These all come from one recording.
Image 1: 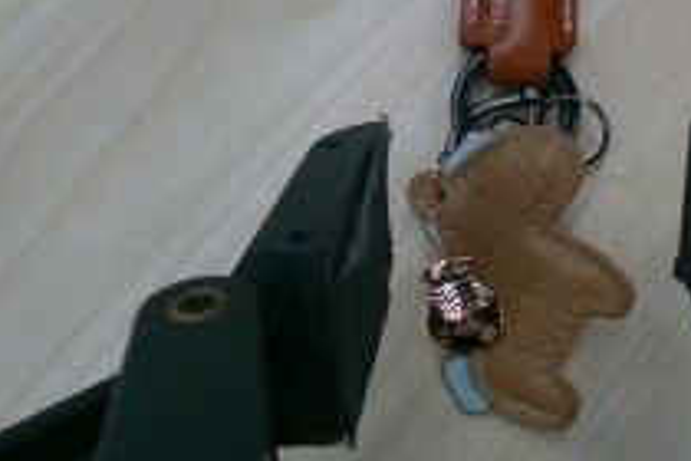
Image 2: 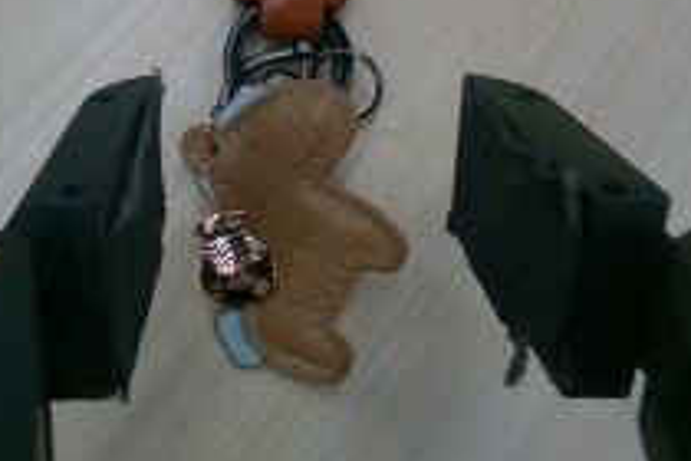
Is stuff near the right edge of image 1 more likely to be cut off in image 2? no
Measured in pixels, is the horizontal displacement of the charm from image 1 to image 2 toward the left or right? left
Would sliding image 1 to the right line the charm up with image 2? no
